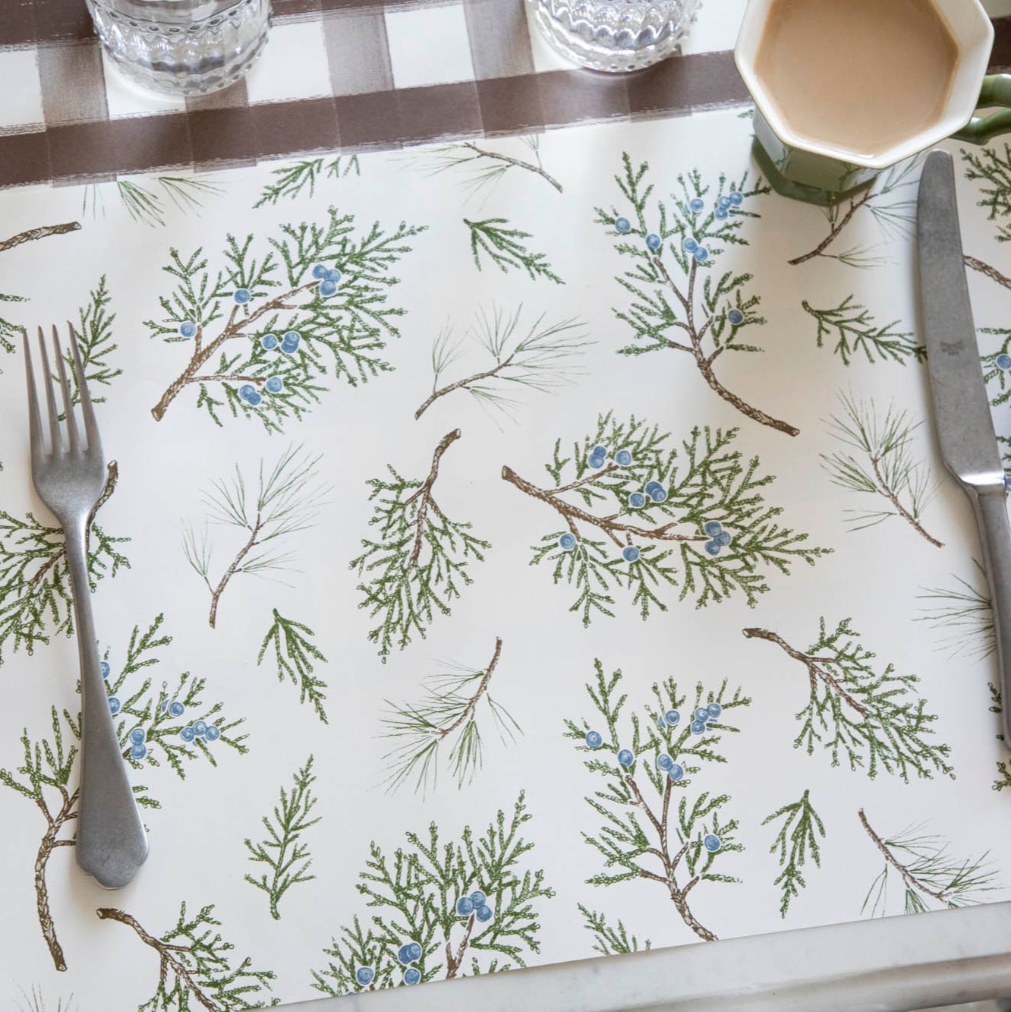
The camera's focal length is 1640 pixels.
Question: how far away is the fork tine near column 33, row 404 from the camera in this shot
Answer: ~598 mm

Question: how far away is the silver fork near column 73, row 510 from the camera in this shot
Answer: ~596 mm

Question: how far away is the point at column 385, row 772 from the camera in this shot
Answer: ~591 mm

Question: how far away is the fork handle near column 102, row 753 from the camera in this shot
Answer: ~579 mm

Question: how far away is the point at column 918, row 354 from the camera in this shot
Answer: ~627 mm

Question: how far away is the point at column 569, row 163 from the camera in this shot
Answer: ~638 mm

